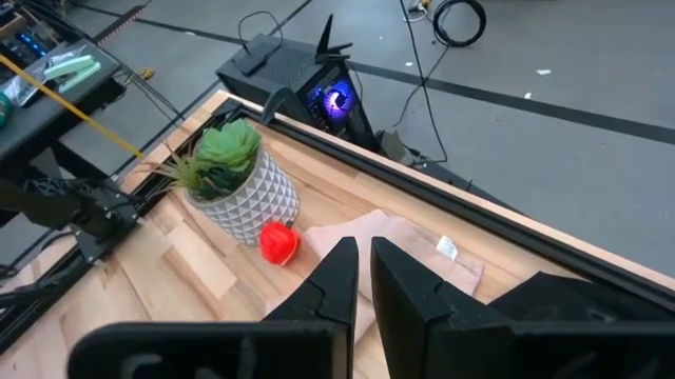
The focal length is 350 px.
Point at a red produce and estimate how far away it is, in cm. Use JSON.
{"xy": [281, 244], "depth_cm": 48.6}
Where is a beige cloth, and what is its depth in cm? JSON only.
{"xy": [422, 248], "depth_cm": 40.7}
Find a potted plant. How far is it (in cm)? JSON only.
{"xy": [225, 172], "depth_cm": 45.4}
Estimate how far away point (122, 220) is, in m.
0.69
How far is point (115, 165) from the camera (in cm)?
273.5
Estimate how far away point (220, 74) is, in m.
1.39
